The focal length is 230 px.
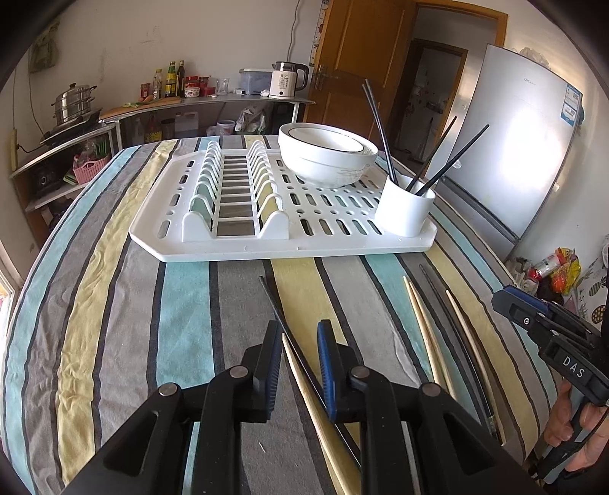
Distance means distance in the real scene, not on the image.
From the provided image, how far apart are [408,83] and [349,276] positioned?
3.501 meters

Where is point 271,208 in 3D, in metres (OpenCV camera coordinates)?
(-0.034, -0.064, 0.253)

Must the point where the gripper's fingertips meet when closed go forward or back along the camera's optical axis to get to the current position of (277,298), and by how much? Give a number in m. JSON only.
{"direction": "forward", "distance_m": 0.067}

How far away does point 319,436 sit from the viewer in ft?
0.401

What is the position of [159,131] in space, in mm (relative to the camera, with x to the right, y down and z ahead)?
(-878, -834, 1069)

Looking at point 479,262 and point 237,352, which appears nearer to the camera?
point 237,352

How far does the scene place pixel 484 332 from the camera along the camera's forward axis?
207mm

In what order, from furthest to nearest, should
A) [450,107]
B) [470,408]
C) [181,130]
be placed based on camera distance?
[450,107]
[181,130]
[470,408]

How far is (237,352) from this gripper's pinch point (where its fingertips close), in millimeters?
59

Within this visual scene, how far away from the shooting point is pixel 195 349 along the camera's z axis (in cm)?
15.1

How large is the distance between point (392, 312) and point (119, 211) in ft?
1.169

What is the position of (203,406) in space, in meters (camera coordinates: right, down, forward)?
(-0.034, 0.048, 0.065)

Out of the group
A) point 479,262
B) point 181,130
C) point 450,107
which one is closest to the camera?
point 479,262

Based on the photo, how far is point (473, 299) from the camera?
242mm

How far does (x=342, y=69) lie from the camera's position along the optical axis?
43.96 inches

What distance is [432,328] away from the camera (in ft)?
0.659

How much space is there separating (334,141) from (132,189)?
0.341 metres

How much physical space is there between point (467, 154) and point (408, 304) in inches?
38.20

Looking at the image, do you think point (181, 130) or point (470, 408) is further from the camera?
point (181, 130)

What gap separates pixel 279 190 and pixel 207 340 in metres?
0.227

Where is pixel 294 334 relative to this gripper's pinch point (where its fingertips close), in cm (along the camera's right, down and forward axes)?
(-0.5, 1.7, 4.6)

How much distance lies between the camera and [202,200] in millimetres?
220

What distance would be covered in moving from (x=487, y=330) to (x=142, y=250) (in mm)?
402

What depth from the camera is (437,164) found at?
2.389m

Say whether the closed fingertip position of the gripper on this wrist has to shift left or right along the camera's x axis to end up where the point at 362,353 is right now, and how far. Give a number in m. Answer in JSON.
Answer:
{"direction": "right", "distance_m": 0.048}

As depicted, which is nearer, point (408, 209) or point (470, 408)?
point (470, 408)

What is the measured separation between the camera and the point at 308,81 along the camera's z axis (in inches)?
49.11
